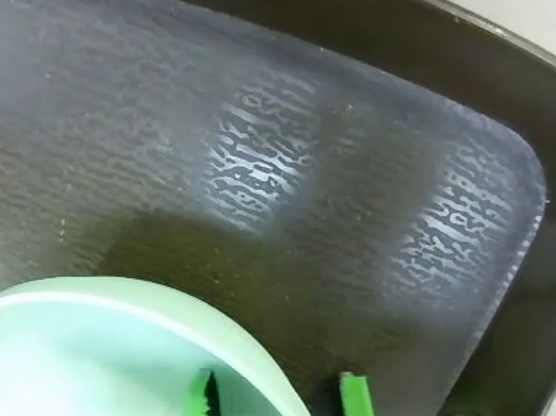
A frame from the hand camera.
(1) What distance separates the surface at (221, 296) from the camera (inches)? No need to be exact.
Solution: 6 in
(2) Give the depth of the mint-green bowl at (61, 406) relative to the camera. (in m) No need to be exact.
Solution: 0.16 m
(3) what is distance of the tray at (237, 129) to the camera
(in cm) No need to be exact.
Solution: 14 cm
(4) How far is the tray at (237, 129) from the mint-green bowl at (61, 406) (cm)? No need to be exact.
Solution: 11 cm
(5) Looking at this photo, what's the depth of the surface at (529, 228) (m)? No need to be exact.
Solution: 0.14 m
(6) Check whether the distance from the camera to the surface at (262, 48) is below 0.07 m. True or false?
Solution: false
